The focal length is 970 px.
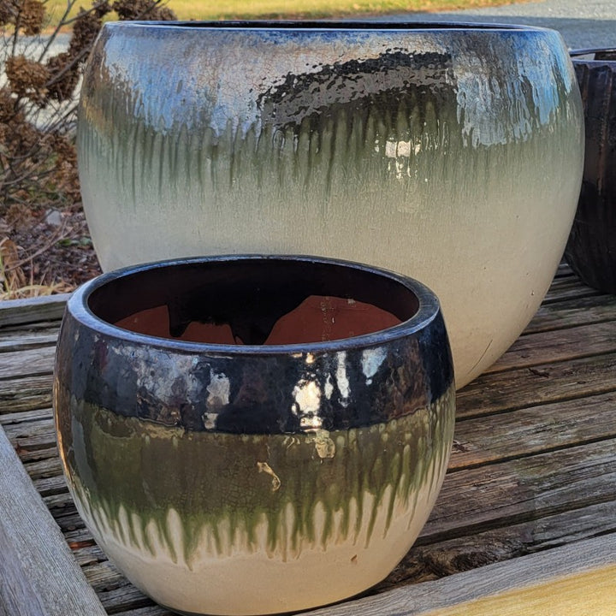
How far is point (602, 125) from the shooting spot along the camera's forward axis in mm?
1684

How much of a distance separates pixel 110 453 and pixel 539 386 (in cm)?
81

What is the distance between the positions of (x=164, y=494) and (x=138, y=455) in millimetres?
38

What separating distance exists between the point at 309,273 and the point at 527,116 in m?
0.35

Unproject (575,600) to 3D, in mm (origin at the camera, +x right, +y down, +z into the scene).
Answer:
(257, 281, 936)

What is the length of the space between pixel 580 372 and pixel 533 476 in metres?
0.35

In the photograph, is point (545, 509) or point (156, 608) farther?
point (545, 509)

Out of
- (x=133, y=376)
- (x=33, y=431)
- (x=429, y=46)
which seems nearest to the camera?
(x=133, y=376)

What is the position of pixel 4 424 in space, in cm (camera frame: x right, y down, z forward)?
(-42, 16, 134)

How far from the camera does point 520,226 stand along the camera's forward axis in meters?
1.19

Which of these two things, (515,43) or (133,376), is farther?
(515,43)

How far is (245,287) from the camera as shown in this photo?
104cm

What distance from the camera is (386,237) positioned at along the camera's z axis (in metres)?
1.12

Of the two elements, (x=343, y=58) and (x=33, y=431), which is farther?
(x=33, y=431)

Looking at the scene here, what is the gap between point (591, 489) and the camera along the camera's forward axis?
1.15m

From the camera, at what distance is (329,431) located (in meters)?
0.76

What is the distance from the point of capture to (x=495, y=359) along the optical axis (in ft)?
4.48

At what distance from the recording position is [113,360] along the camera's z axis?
784 mm

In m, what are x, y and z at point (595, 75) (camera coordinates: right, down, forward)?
(0.50, -0.40, 1.68)

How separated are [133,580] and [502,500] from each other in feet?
1.49

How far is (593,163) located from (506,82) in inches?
25.2

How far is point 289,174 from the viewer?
1087 millimetres

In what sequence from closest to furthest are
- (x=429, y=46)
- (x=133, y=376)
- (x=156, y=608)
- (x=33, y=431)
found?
(x=133, y=376)
(x=156, y=608)
(x=429, y=46)
(x=33, y=431)
